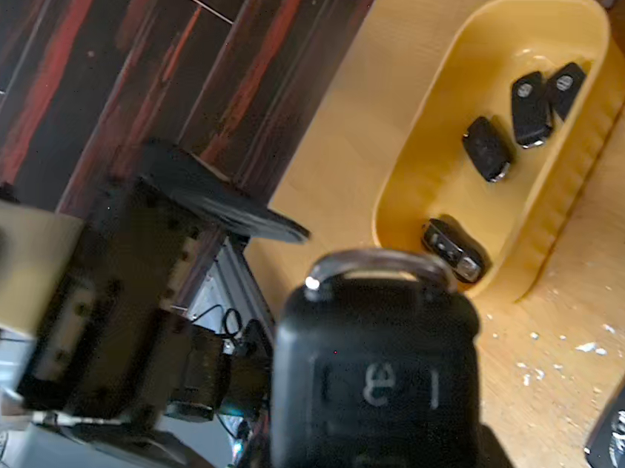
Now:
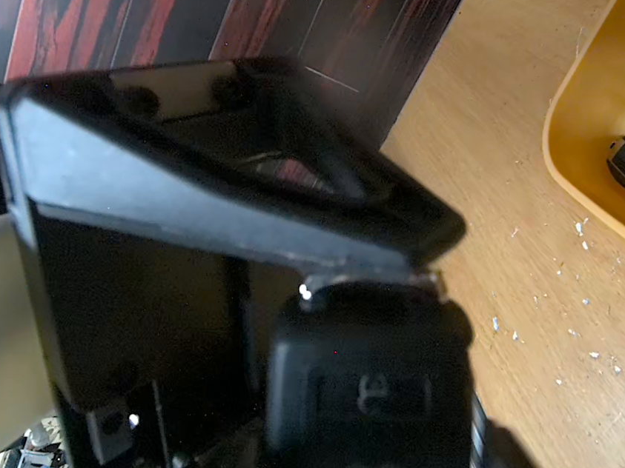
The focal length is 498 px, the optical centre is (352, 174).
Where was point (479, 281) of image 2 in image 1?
hidden
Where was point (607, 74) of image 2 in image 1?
[415, 173]
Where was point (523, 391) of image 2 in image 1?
hidden
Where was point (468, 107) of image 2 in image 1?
[324, 199]
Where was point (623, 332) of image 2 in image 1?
hidden
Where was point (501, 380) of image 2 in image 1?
hidden
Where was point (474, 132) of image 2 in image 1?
[328, 219]
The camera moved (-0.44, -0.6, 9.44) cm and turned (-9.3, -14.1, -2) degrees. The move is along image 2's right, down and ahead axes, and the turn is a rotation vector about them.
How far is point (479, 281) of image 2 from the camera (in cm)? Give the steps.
Match in image 1: hidden, so can't triangulate
Depth: about 47.4 cm
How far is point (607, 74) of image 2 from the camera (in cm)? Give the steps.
Match in image 1: (415, 173)
Lens distortion: small, but non-square pixels can throw off triangulation
Depth: about 35.4 cm
